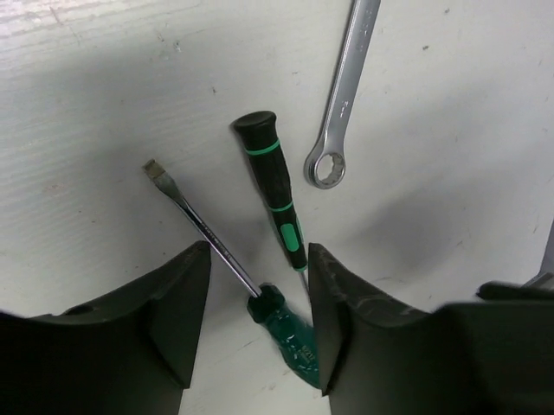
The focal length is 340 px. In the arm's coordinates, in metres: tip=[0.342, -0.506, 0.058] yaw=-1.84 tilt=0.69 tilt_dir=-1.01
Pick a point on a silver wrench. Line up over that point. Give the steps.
Silver wrench: pixel (342, 104)
Where the gripper would land: (229, 221)
Offset right in the picture: about 0.063 m
Offset up in the picture: about 0.057 m
Picture right, in the arm's axes = (cos(yaw), sin(yaw)) = (cos(-1.84), sin(-1.84)) = (-0.266, -0.964)
Picture up, in the arm's axes = (-sin(yaw), cos(yaw)) = (0.964, -0.266)
Move = offset right * picture right + offset up * picture up = 0.063 * (-0.266, -0.964) + 0.057 * (0.964, -0.266) = (0.038, -0.076) m
Goal = tip + move = (0.342, -0.506) + (0.038, -0.076) = (0.380, -0.582) m
Length of the move = sqrt(0.038^2 + (-0.076)^2) = 0.085 m
Lined up before the move (within 0.02 m)? 0.085 >= 0.02, so no
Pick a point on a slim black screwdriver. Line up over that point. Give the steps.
Slim black screwdriver: pixel (273, 186)
Where the gripper would land: (229, 221)
Offset right in the picture: about 0.019 m
Offset up in the picture: about 0.020 m
Picture right, in the arm's axes = (cos(yaw), sin(yaw)) = (cos(-1.84), sin(-1.84)) = (-0.266, -0.964)
Picture up, in the arm's axes = (-sin(yaw), cos(yaw)) = (0.964, -0.266)
Move = offset right * picture right + offset up * picture up = 0.019 * (-0.266, -0.964) + 0.020 * (0.964, -0.266) = (0.014, -0.024) m
Goal = tip + move = (0.342, -0.506) + (0.014, -0.024) = (0.356, -0.530) m
Length of the move = sqrt(0.014^2 + (-0.024)^2) = 0.028 m
Lined up before the move (within 0.02 m)? 0.028 >= 0.02, so no
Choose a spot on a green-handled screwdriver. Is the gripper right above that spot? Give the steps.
Green-handled screwdriver: pixel (291, 333)
Where the gripper would land: (229, 221)
Offset right in the picture: about 0.029 m
Offset up in the picture: about -0.073 m
Picture right, in the arm's axes = (cos(yaw), sin(yaw)) = (cos(-1.84), sin(-1.84)) = (-0.266, -0.964)
Picture up, in the arm's axes = (-sin(yaw), cos(yaw)) = (0.964, -0.266)
Move = offset right * picture right + offset up * picture up = 0.029 * (-0.266, -0.964) + (-0.073) * (0.964, -0.266) = (-0.078, -0.009) m
Goal = tip + move = (0.342, -0.506) + (-0.078, -0.009) = (0.264, -0.515) m
Length of the move = sqrt((-0.078)^2 + (-0.009)^2) = 0.079 m
Lined up (within 0.02 m)? 0.079 >= 0.02, so no
